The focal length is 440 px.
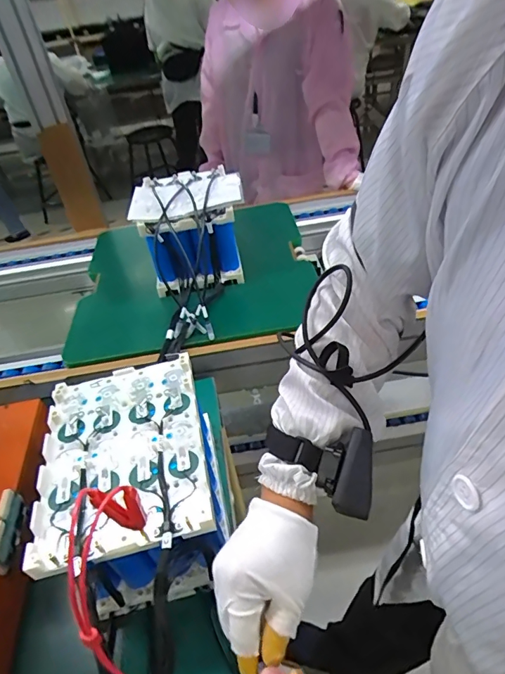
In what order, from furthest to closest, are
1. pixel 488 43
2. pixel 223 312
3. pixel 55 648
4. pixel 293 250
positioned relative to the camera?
pixel 293 250, pixel 223 312, pixel 55 648, pixel 488 43

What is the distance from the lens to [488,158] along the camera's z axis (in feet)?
0.70

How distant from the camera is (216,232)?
0.83m

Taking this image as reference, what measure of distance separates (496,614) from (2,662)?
513mm

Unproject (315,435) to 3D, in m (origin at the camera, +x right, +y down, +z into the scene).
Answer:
(0.055, 0.086, 0.386)

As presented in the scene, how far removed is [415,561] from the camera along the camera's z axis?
529mm

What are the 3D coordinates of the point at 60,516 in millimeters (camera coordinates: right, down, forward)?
(-193, 180, 441)

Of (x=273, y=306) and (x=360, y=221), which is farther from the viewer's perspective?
(x=273, y=306)

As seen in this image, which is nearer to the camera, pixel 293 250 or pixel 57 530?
pixel 57 530

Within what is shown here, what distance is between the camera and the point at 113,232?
3.652 feet

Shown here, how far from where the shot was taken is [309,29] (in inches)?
44.81

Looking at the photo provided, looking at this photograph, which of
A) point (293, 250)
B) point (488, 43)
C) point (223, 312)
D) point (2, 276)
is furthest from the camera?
point (2, 276)

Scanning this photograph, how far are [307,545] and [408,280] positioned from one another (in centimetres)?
22.7

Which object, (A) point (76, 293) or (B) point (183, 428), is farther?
(A) point (76, 293)

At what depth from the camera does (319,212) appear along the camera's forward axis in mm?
1174

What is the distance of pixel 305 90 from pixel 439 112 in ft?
3.62

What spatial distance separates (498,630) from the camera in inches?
9.80

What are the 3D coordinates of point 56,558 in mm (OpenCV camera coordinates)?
(-182, 205, 408)

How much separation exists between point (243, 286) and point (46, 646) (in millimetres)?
648

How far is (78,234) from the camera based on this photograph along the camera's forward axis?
1.14 metres

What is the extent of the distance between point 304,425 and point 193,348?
0.41 m

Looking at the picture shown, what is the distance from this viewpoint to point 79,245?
1.15 meters

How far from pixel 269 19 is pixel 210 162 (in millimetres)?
489
